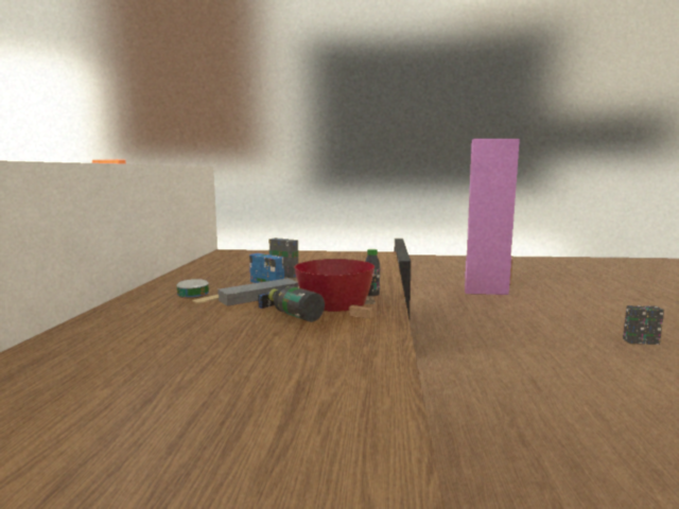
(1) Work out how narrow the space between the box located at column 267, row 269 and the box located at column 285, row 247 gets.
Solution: 76 millimetres
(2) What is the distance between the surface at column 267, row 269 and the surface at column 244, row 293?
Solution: 181 millimetres
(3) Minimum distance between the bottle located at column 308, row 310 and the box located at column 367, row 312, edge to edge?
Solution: 62 millimetres
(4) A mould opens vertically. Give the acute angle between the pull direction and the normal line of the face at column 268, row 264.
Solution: 89°
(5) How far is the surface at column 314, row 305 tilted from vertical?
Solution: 0°
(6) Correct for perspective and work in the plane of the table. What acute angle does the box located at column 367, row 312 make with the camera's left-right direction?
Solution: 26°
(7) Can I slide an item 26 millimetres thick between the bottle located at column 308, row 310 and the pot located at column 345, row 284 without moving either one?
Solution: nope
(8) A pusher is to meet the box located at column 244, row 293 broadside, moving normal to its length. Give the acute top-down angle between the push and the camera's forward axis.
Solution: 35°
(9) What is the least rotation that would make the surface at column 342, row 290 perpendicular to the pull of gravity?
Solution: 77°
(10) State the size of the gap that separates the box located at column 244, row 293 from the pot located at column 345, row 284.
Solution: 45 millimetres
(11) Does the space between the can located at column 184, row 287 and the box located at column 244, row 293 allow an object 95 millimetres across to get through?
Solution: nope
